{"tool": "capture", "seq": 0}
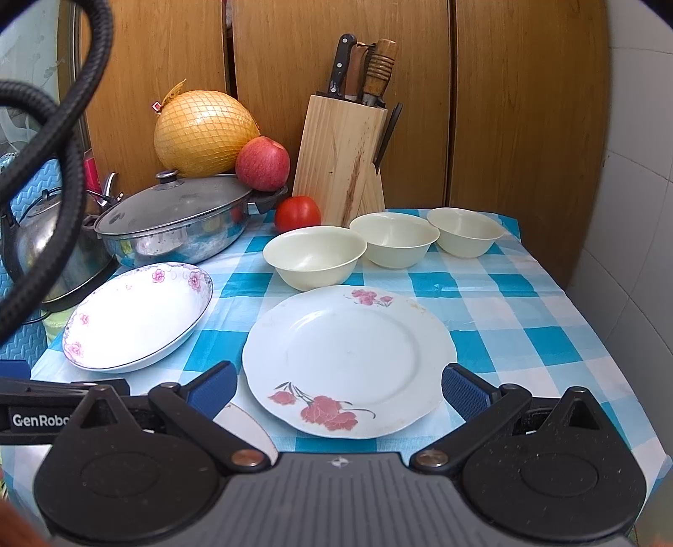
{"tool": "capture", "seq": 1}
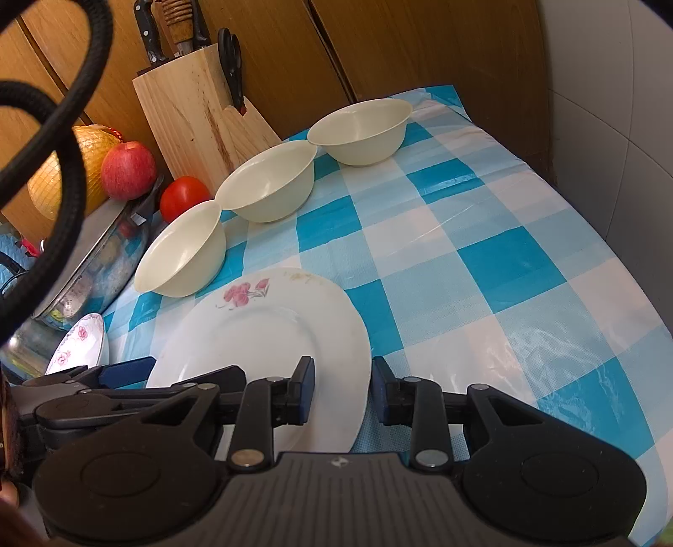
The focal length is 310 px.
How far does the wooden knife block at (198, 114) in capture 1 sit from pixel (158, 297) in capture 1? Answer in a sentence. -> The distance from pixel (158, 297) in capture 1 to the wooden knife block at (198, 114) in capture 1 is 227 mm.
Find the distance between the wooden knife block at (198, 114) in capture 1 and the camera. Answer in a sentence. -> In camera coordinates, the wooden knife block at (198, 114) in capture 1 has a depth of 312 mm.
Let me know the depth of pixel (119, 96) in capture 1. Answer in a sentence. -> The camera is separated from pixel (119, 96) in capture 1 by 319 mm.
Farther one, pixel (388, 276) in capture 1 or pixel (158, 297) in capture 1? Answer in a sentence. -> Of pixel (388, 276) in capture 1 and pixel (158, 297) in capture 1, the more distant from the viewpoint is pixel (158, 297) in capture 1.
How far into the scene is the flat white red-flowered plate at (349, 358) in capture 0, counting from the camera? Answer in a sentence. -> The flat white red-flowered plate at (349, 358) in capture 0 sits 263 mm from the camera.
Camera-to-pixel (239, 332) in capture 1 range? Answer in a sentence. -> The camera depth at pixel (239, 332) in capture 1 is 198 mm.
